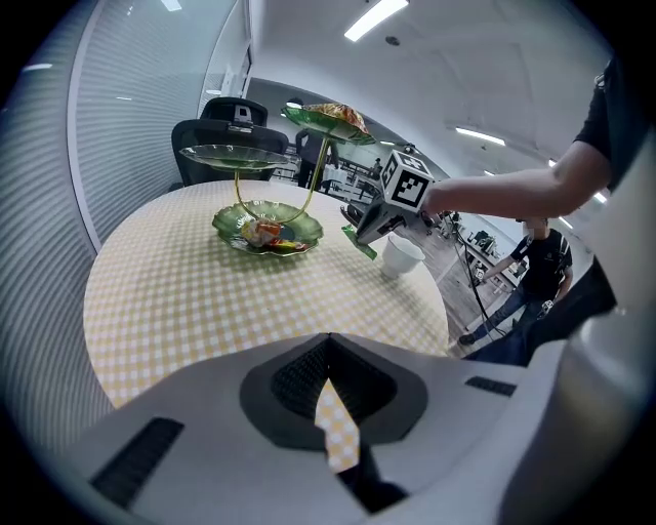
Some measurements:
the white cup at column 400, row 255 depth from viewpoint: 347 millimeters
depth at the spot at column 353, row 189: 3814 millimeters
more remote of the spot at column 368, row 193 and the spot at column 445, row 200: the spot at column 368, row 193
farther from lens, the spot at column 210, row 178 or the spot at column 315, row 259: the spot at column 210, row 178
